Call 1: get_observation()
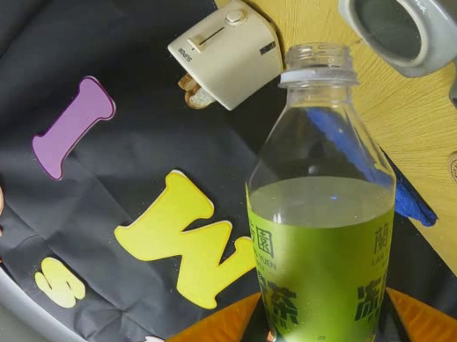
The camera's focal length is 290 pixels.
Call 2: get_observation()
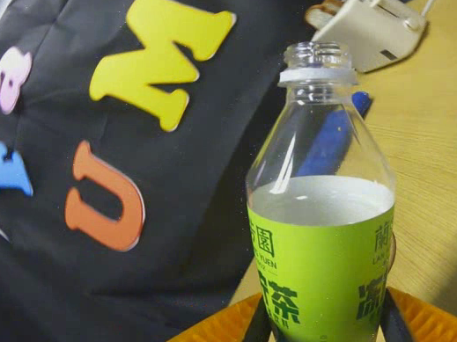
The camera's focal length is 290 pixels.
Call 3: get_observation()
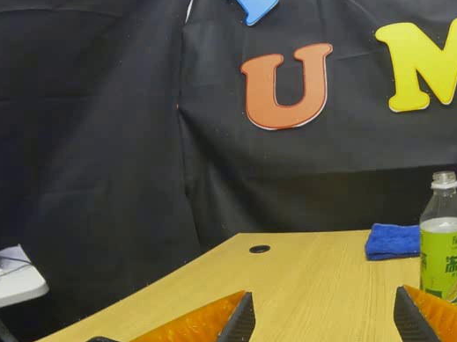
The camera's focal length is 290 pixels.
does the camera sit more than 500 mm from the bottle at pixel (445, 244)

No.

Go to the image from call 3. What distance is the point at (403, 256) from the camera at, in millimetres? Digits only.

401

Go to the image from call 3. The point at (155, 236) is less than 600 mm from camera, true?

No.

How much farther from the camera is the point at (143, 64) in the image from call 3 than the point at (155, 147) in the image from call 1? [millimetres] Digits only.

281

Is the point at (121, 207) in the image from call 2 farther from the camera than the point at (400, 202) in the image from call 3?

Yes.

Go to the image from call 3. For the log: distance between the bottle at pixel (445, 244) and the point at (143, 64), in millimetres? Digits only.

1037

